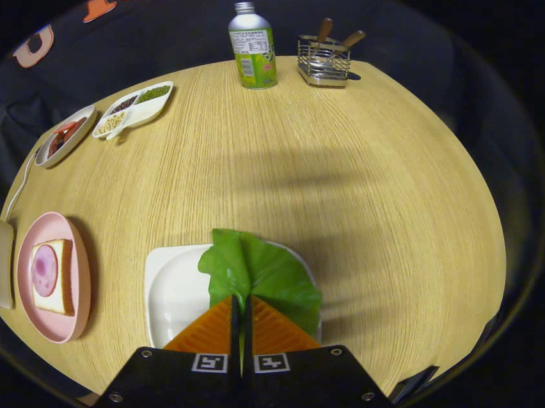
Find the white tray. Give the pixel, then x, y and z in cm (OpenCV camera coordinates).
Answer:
(170,289), at (-8.4, 8.3, 14.7)

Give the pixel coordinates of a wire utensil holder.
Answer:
(323,59)

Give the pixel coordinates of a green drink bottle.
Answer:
(252, 46)

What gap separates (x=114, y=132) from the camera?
0.247 meters

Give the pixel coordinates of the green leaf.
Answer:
(258, 271)

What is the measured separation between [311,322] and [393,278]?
0.306 ft

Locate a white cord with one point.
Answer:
[27,172]

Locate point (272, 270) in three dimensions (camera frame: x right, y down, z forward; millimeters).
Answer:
(1, 54, 142)

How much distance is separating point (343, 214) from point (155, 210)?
0.191 meters

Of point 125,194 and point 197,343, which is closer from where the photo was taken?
point 197,343

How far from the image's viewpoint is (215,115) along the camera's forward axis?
0.868 feet

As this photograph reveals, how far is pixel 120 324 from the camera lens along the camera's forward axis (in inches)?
5.30

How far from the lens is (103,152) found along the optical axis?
0.832 feet

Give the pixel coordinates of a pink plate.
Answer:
[57, 321]

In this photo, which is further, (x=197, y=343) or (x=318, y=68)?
(x=318, y=68)

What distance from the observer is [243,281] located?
0.437 feet

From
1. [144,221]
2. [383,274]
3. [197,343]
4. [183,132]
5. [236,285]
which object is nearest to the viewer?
[197,343]

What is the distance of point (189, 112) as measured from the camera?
27.4cm

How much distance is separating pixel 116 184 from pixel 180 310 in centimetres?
20.2

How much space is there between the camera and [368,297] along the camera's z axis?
15.3 centimetres

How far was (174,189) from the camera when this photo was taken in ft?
0.684

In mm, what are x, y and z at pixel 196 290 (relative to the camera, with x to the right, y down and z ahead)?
(-59, 80, 148)

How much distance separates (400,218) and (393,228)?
0.054 ft
